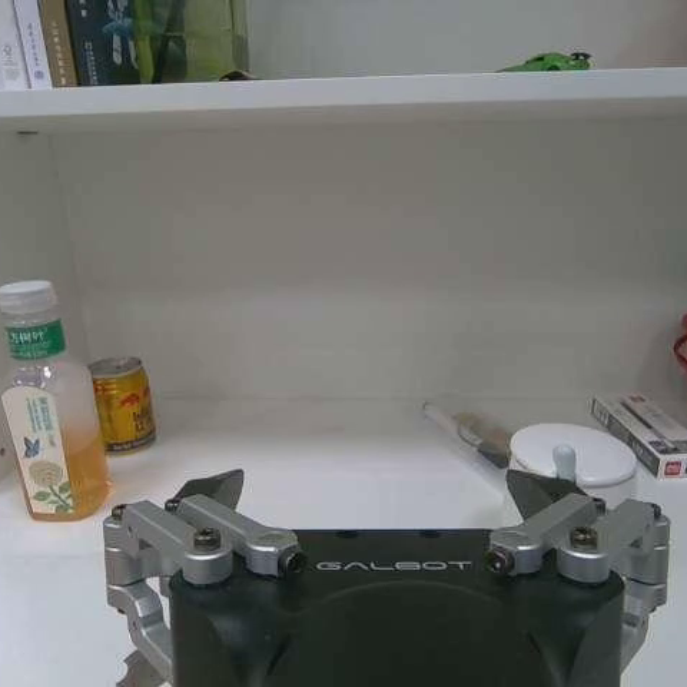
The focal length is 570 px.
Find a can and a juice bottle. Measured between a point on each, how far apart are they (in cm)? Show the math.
Can: at (120, 378), depth ≈ 57.8 cm
Juice bottle: at (47, 397), depth ≈ 45.0 cm
Offset across the image ≈ 1.1 cm
Depth offset = 57.8 - 45.0 = 12.8 cm
Total distance = √(offset across the image² + depth offset²) = √(1.1² + 12.8²) = 12.8 cm
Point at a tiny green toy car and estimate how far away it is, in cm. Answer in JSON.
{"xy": [550, 60], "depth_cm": 44.8}
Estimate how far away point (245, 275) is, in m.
0.677
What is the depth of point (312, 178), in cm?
63.6
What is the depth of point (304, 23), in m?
0.585
